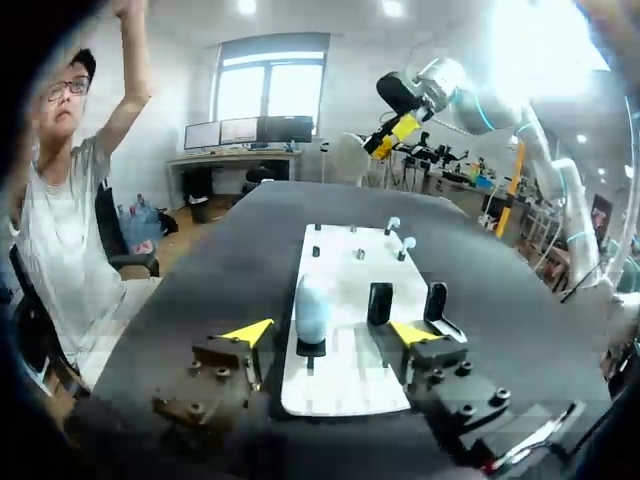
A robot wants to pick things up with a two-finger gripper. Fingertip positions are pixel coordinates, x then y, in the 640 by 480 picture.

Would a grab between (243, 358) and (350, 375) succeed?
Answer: No

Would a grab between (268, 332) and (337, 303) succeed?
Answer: Yes

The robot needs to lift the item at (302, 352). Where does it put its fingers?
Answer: [[280, 323], [342, 326]]

